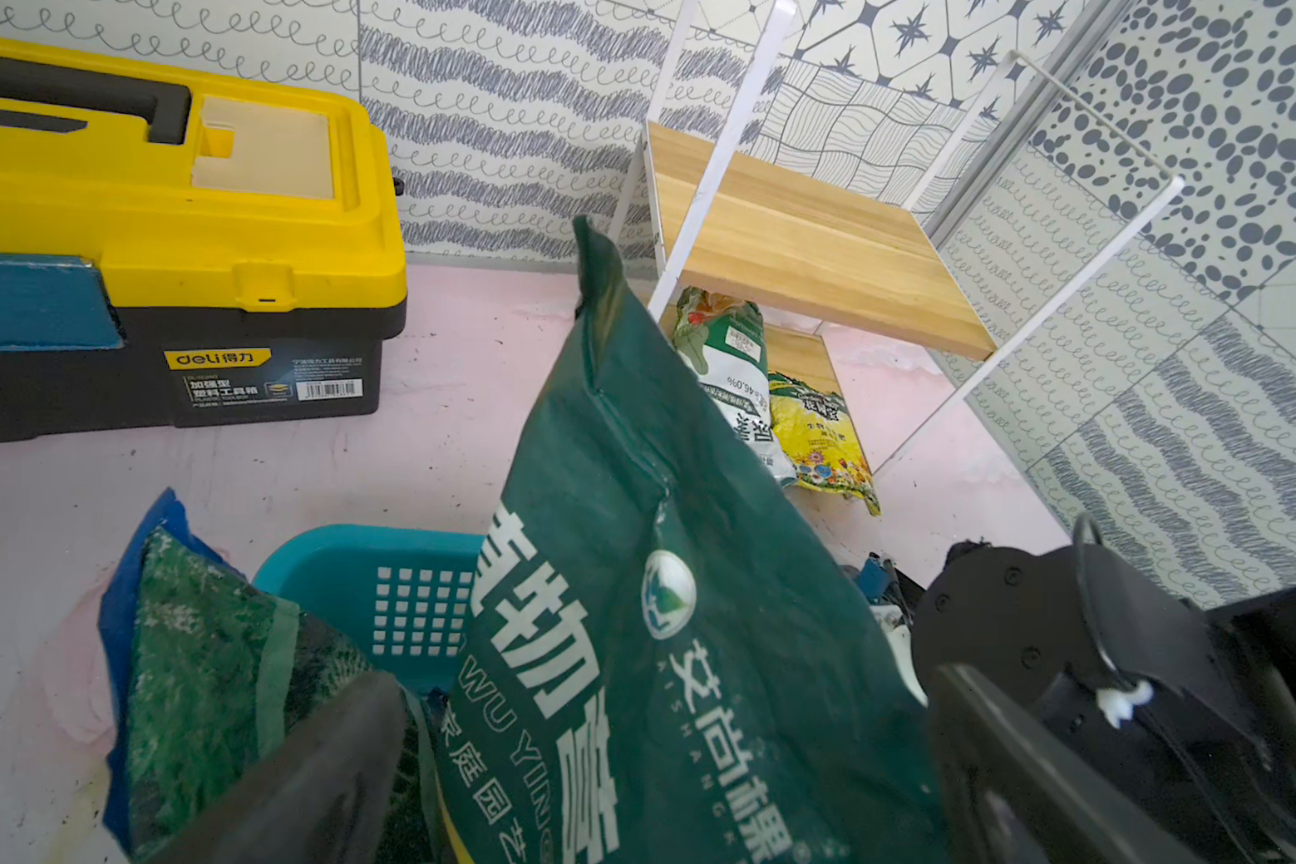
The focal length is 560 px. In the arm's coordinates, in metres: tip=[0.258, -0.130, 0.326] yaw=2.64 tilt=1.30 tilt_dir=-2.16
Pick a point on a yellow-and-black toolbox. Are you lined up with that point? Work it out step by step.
Yellow-and-black toolbox: at (135, 202)
Where the gripper would land, going straight down: (578, 807)
Error right in the picture ≈ -0.248 m
Error up in the picture ≈ 0.234 m
Picture right, in the arm's axes = (cos(yaw), sin(yaw)) = (cos(2.64), sin(2.64)) = (-0.877, 0.481)
Picture up, in the arm's axes = (-sin(yaw), cos(yaw)) = (-0.481, -0.877)
Move = error right × picture right + error up × picture up = -0.248 × (-0.877, 0.481) + 0.234 × (-0.481, -0.877) = (0.105, -0.325) m
New position = tip + move = (0.258, -0.130) + (0.105, -0.325) = (0.363, -0.455) m
Distance to move = √(0.105² + (-0.325)²) = 0.342 m
Lined up (within 0.02 m)? 0.342 ≥ 0.02, so no
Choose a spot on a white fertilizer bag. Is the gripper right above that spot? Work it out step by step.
White fertilizer bag: at (726, 367)
Where the gripper would land, going straight down: (578, 807)
Error right in the picture ≈ 0.127 m
Error up in the picture ≈ 0.350 m
Picture right, in the arm's axes = (cos(yaw), sin(yaw)) = (cos(2.64), sin(2.64)) = (-0.877, 0.481)
Picture up, in the arm's axes = (-sin(yaw), cos(yaw)) = (-0.481, -0.877)
Move = error right × picture right + error up × picture up = 0.127 × (-0.877, 0.481) + 0.350 × (-0.481, -0.877) = (-0.280, -0.246) m
New position = tip + move = (0.258, -0.130) + (-0.280, -0.246) = (-0.022, -0.376) m
Distance to move = √((-0.280)² + (-0.246)²) = 0.373 m
Lined up (within 0.02 m)? 0.373 ≥ 0.02, so no
